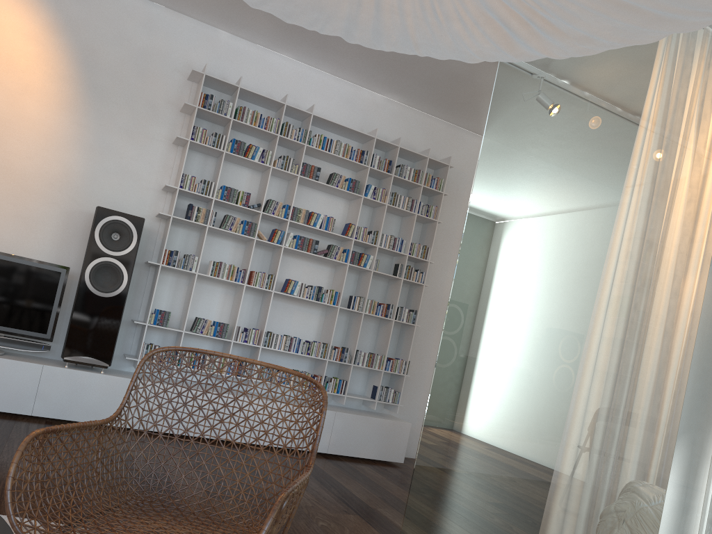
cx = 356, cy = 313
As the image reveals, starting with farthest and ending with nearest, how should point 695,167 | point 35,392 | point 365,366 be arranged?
1. point 365,366
2. point 35,392
3. point 695,167

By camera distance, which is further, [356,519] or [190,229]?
[190,229]

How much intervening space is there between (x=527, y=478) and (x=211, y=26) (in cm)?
377

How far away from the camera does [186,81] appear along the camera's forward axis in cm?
424

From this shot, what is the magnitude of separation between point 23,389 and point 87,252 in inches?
35.1

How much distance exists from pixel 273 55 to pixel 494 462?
139 inches

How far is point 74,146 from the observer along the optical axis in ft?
13.0

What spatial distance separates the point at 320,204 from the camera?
4.68 m

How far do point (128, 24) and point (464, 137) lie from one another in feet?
8.86

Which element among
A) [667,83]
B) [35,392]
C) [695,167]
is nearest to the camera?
[695,167]

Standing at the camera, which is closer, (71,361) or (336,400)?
(71,361)

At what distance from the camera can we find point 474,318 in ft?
7.86

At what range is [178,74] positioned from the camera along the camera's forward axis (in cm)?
421

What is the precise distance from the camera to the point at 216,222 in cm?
437

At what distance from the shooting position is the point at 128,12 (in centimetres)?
407

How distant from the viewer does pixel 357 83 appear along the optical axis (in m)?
4.73

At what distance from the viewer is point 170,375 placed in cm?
212

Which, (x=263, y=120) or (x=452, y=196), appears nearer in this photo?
(x=263, y=120)

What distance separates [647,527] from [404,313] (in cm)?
330

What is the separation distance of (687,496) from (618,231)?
77 cm

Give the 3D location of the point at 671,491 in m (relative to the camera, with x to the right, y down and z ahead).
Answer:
(0.77, 0.44, 1.51)

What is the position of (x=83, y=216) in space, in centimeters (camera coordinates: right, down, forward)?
(-178, -63, 401)

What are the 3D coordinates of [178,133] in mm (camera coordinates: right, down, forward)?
(-1222, -1234, 4231)
